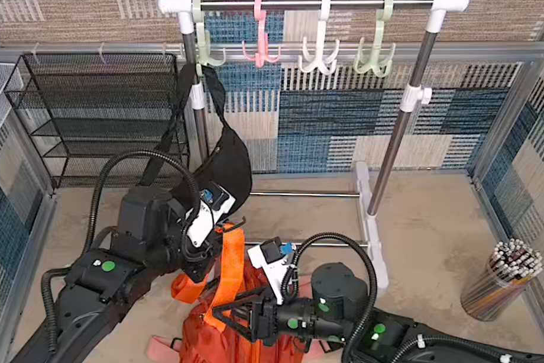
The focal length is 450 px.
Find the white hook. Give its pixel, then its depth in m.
(329, 60), 0.779 m
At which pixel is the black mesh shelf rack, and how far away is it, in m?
(73, 111), 1.105 m
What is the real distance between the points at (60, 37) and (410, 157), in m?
0.917
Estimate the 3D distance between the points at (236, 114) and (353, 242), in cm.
58.7
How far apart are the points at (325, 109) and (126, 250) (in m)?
0.716
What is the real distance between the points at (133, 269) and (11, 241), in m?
0.693
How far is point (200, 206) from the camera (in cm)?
63.0
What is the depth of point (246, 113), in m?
1.117
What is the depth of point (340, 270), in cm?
59.4
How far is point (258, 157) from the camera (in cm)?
121.8
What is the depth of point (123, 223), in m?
0.566
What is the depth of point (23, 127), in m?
1.115
